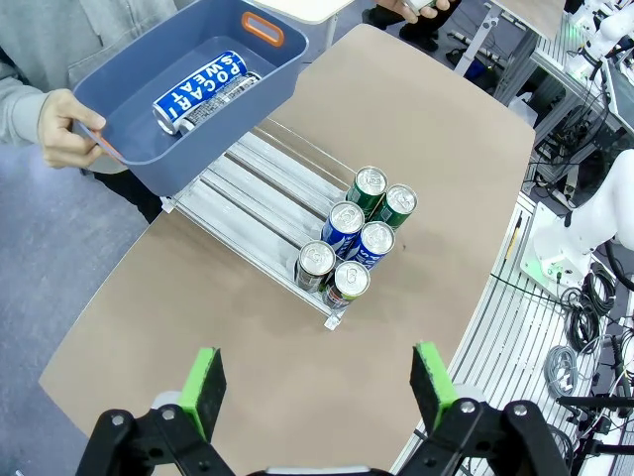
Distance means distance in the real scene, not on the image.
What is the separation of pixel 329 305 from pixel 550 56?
1.691 meters

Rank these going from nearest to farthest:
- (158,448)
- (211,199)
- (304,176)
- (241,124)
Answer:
1. (158,448)
2. (241,124)
3. (211,199)
4. (304,176)

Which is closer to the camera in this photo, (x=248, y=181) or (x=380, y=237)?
(x=380, y=237)

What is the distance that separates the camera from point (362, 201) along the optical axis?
0.551 metres

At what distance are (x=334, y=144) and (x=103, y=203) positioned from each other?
1.329 m

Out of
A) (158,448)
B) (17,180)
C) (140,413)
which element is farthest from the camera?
(17,180)

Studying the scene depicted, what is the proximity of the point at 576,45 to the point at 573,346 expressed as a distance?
5.941 ft

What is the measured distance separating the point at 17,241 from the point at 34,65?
150.9 centimetres

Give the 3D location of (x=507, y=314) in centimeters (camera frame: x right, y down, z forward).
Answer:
(47.3, 18.7, 79.5)

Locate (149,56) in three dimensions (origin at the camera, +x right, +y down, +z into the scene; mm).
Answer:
(-246, -266, 428)

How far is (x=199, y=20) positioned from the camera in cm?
45.6

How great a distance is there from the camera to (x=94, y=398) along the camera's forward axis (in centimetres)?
48.3

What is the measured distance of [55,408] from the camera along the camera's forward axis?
1126 millimetres

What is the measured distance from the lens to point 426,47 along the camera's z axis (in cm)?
221.5

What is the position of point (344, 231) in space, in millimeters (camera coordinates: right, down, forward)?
(36, -12, 503)

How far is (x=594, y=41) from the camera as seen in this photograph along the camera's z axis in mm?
1147

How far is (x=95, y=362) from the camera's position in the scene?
19.94 inches

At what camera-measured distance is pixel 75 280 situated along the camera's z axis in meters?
1.355

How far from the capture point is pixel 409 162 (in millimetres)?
740

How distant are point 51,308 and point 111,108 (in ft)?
4.441

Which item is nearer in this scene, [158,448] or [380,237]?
[158,448]

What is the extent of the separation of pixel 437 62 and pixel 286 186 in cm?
60.5
